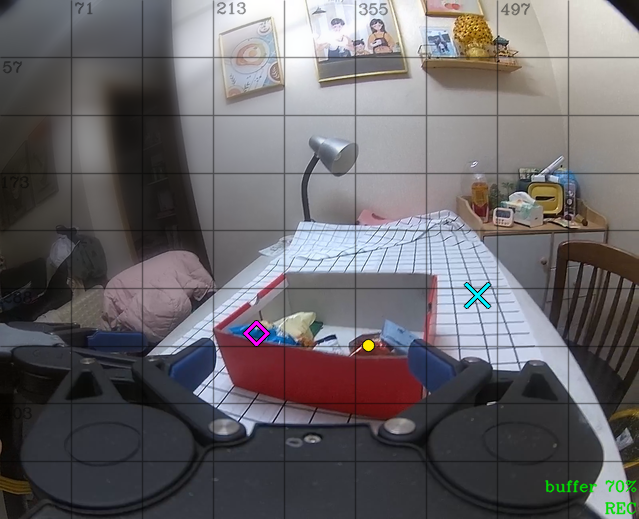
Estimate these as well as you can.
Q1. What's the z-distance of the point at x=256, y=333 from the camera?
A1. Close to 38.2 centimetres.

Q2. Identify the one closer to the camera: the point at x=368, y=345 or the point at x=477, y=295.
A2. That's the point at x=368, y=345.

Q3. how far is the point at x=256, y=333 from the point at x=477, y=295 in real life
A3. Roughly 46.8 centimetres.

